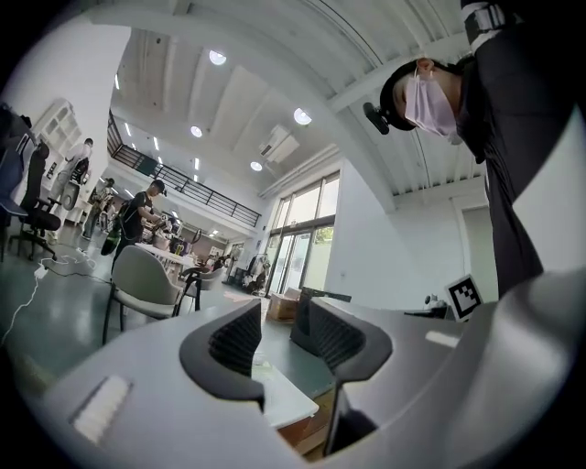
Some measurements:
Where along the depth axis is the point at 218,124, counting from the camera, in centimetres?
367.1 cm

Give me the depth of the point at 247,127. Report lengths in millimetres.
3766 mm

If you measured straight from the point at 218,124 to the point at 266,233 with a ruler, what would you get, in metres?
4.392 m

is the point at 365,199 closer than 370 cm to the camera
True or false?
true

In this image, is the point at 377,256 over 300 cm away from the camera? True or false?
false

